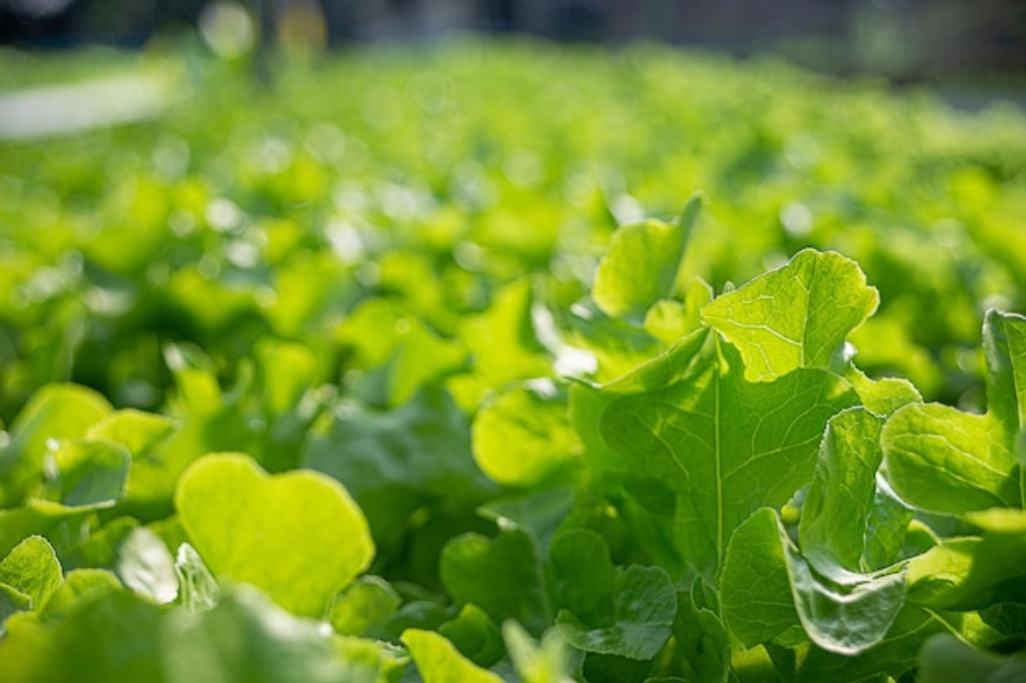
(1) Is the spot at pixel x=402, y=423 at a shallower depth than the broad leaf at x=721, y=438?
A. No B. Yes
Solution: A
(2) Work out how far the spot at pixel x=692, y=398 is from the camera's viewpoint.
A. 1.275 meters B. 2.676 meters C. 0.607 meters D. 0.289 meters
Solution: C
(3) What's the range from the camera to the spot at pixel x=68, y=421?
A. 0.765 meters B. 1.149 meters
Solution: A
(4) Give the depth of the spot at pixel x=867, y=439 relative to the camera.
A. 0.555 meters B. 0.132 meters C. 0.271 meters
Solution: A
